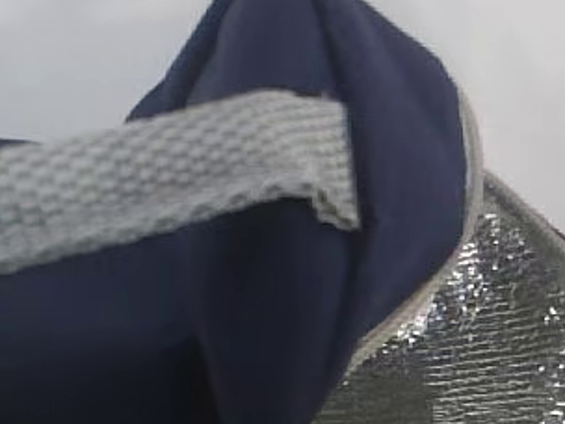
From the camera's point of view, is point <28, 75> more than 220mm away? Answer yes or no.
yes
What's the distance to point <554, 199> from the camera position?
538mm
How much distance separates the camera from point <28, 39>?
391mm
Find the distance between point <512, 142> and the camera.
536mm
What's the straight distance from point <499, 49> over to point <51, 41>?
280mm
